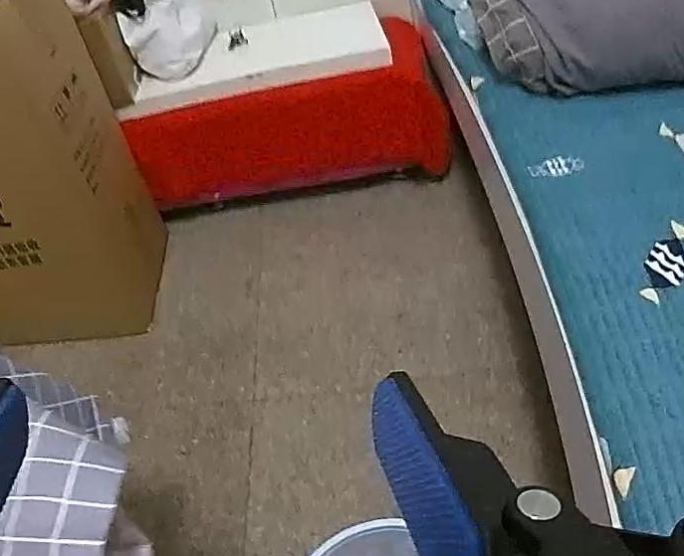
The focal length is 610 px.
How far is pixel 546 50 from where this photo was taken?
99.4 centimetres

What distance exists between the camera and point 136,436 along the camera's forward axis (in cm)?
120.4

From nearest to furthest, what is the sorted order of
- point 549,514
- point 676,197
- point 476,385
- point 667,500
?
point 549,514
point 667,500
point 676,197
point 476,385

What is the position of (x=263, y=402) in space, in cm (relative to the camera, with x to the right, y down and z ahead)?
(-15.5, 25.6, 123.8)

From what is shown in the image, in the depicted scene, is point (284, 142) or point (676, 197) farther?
point (284, 142)

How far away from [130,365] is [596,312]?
1011 millimetres

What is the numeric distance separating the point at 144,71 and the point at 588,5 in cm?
107.3

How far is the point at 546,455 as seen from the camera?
1.070m

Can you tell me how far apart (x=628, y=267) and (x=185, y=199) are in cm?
112.6

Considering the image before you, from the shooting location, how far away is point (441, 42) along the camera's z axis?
4.322 feet

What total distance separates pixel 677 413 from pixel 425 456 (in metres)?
0.682

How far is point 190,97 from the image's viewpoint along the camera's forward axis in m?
1.390

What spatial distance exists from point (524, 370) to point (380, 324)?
32.9cm

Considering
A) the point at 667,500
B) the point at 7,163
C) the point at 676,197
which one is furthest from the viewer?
the point at 7,163

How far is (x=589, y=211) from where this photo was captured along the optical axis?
87.7 cm

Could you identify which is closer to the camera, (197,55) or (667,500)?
(667,500)

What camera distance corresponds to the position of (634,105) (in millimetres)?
1028

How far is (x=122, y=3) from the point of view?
133.2 centimetres

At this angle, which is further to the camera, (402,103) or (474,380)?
(402,103)

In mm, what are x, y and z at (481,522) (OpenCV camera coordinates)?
(21, 34, 81)

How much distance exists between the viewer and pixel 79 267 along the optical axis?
4.060 feet

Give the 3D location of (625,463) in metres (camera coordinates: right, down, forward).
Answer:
(0.326, 0.207, 0.614)

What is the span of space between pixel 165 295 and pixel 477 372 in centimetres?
77.1
